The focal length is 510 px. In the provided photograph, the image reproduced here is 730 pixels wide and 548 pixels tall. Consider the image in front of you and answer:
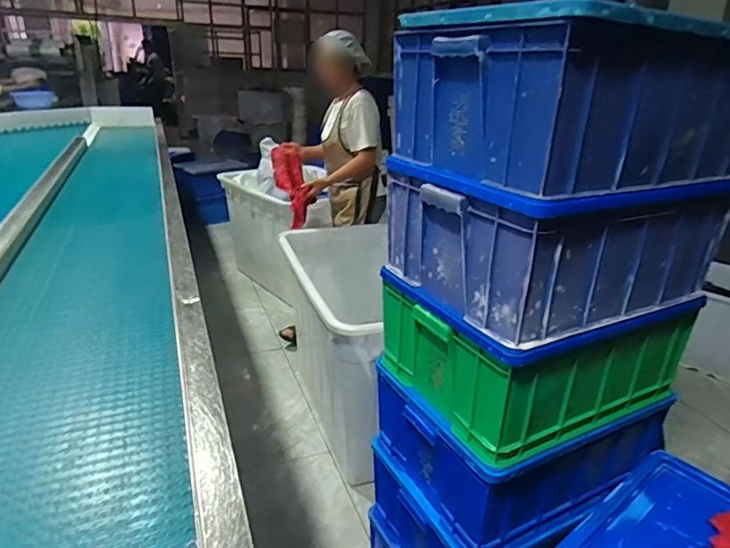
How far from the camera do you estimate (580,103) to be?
26.41 inches

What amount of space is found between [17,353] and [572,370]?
3.307 feet

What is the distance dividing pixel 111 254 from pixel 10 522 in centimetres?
85.9

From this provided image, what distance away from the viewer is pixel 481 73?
0.741 metres

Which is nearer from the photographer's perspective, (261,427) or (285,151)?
(261,427)

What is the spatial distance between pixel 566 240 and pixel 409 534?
839mm

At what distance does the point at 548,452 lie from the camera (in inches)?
36.94

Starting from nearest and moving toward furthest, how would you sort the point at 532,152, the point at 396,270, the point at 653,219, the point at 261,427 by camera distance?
the point at 532,152
the point at 653,219
the point at 396,270
the point at 261,427

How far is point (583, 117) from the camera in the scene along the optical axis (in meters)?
0.684

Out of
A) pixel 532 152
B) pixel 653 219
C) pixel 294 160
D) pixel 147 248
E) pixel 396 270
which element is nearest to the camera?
pixel 532 152

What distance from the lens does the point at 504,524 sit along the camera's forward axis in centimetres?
97.0

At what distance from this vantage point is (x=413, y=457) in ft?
3.795

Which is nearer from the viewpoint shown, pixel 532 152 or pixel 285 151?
pixel 532 152

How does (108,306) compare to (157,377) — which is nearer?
(157,377)

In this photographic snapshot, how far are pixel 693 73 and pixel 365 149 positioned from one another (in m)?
1.657

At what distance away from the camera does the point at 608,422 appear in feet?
3.361

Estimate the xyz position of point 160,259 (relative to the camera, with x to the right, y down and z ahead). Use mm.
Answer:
(-525, -38, 1309)

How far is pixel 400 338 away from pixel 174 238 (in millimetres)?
715

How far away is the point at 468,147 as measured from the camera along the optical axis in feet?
2.683

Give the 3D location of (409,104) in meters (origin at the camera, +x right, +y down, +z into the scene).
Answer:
(0.082, -0.310, 0.927)

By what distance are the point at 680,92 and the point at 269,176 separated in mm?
2304

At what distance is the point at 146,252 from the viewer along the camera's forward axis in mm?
1360

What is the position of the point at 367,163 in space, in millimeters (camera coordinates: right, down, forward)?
(10, -507, 2328)
